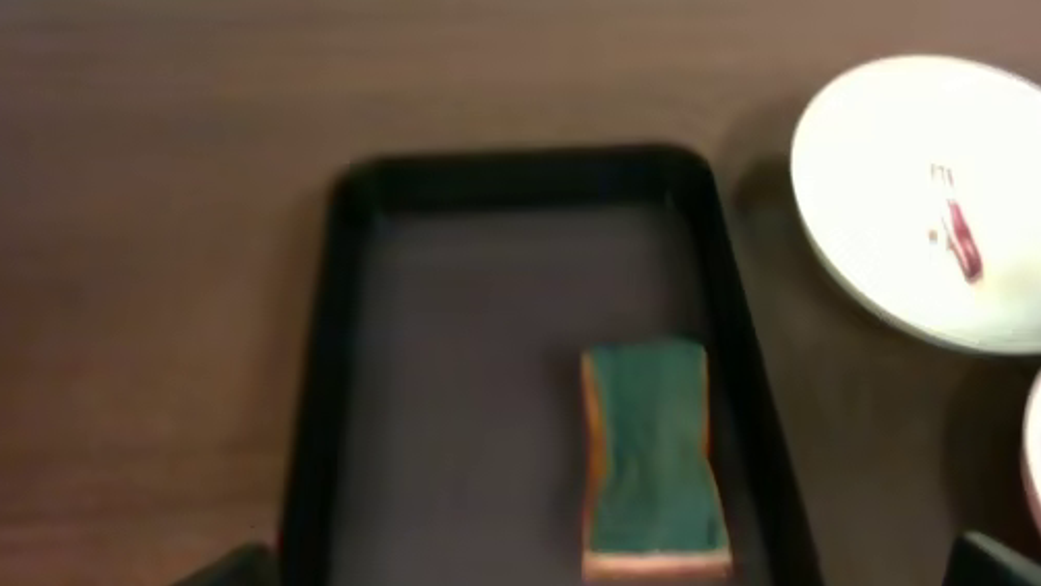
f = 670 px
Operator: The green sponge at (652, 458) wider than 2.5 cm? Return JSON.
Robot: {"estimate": true}
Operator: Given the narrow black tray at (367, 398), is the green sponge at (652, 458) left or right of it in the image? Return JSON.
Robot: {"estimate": "right"}
